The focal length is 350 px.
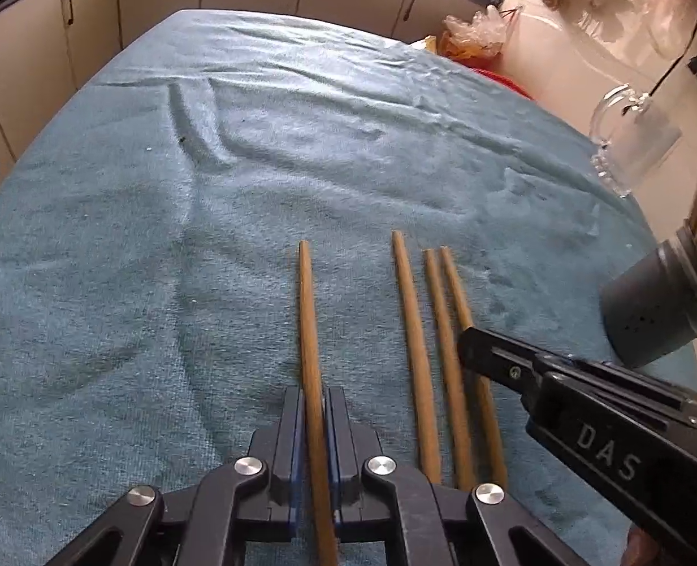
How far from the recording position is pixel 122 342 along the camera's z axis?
0.12m

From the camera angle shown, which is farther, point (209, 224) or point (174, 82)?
point (174, 82)

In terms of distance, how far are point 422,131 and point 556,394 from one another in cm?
22.8

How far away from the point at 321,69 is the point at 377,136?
0.348 ft

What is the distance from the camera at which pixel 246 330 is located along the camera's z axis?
134 mm

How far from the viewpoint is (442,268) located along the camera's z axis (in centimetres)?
18.4

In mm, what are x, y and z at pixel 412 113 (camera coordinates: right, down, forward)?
(56, -141, 263)

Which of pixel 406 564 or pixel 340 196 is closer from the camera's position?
pixel 406 564

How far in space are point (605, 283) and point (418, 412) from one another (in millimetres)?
229

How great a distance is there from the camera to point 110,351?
0.364 ft

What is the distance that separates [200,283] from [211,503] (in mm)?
100

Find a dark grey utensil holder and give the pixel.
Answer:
(656, 303)

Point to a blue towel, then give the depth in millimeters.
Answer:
(92, 270), 124 millimeters

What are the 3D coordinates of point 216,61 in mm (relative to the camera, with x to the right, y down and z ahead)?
(-107, -195, 240)

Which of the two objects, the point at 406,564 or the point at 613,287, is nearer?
the point at 406,564

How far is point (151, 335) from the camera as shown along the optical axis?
0.12 meters

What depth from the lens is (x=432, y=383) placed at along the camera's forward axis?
0.14 metres

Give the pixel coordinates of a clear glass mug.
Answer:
[635, 134]

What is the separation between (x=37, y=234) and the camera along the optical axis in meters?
0.12

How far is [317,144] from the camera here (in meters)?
0.21
